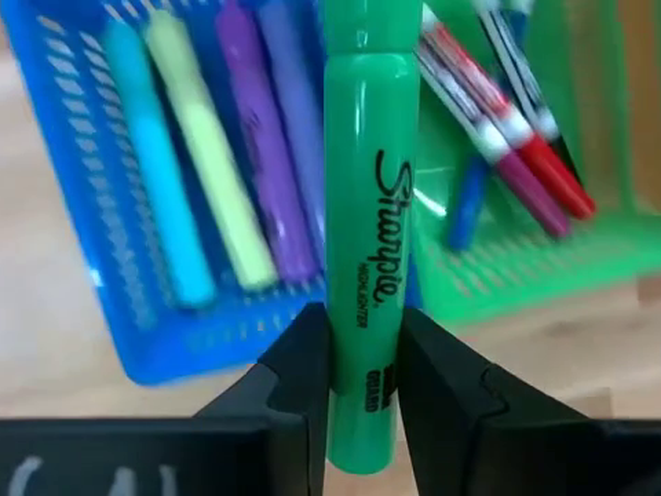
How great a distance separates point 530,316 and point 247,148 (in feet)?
0.55

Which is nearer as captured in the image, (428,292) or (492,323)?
(428,292)

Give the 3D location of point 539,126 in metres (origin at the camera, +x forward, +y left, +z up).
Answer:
(0.192, -0.090, 0.052)

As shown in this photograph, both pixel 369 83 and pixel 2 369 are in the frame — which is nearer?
pixel 369 83

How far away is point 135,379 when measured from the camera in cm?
15.9

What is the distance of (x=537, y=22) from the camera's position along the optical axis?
202 millimetres

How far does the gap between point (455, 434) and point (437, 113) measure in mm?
166

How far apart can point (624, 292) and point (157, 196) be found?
0.779 feet

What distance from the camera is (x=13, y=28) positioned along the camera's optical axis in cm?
13.8

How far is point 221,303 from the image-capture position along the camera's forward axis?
20.3cm

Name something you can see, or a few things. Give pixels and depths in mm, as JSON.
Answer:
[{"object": "green basket", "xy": [605, 204], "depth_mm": 203}, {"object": "blue basket", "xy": [90, 207], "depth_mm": 155}, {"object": "green marker", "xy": [368, 207], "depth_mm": 79}]

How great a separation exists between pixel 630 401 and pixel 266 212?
22.6 cm

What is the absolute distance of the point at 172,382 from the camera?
0.16 meters

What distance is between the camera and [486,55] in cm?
19.2

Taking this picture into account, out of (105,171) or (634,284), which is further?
(634,284)

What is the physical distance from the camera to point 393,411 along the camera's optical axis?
0.10 metres

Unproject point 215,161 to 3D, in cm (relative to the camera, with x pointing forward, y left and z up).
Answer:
(18.8, 4.8, 3.6)

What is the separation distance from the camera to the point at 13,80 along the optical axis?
0.19 meters
